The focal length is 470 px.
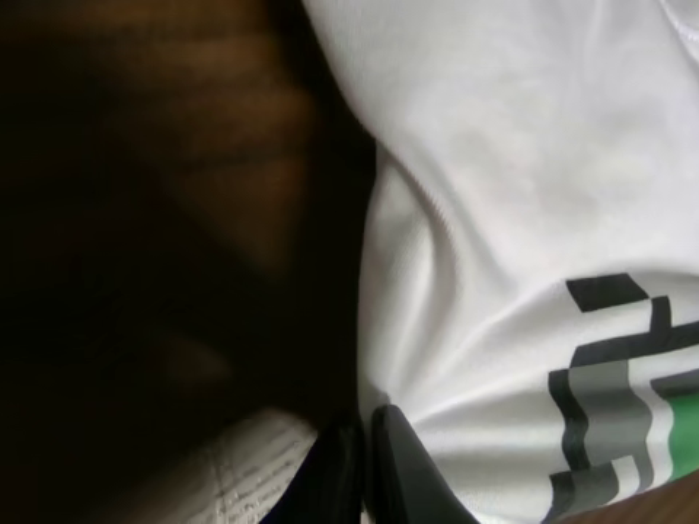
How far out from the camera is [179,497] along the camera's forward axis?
0.098m

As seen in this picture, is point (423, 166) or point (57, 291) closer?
point (57, 291)

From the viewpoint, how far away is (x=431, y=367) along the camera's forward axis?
122mm

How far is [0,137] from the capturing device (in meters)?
0.084

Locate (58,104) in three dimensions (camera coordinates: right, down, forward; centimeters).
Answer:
(-5.3, -2.9, 8.8)

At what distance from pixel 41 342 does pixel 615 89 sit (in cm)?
17.5

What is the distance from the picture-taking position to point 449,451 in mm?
125

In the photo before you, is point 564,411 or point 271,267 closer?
point 271,267

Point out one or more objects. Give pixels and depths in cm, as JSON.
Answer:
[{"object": "logo", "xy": [686, 393], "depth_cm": 17.4}]

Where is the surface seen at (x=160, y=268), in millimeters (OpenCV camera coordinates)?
(-38, 1, 96)

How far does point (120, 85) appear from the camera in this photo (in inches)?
3.62

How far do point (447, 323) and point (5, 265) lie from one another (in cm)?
9.7

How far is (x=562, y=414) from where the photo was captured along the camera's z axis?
14.4 centimetres

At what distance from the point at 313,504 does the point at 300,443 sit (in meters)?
0.054

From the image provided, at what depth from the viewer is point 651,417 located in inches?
6.41

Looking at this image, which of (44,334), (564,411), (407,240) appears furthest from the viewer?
(564,411)

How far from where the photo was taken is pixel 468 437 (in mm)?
129

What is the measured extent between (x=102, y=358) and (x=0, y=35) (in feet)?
0.197
